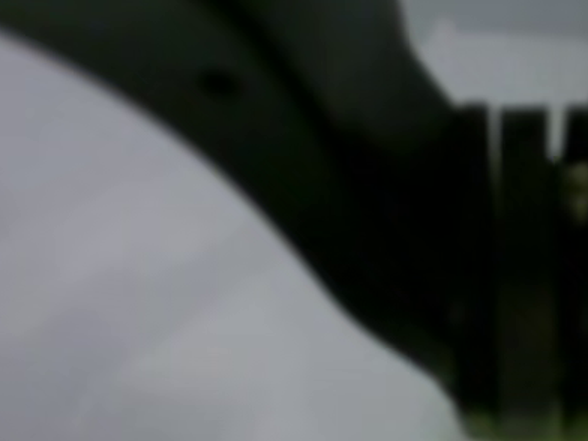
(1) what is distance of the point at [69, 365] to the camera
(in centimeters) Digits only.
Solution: 20.1
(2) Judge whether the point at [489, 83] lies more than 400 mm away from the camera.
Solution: no
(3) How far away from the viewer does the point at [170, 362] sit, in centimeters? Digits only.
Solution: 20.1
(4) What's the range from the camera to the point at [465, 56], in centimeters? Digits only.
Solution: 19.9
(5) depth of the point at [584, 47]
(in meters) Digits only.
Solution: 0.199
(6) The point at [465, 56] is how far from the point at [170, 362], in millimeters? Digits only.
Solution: 102
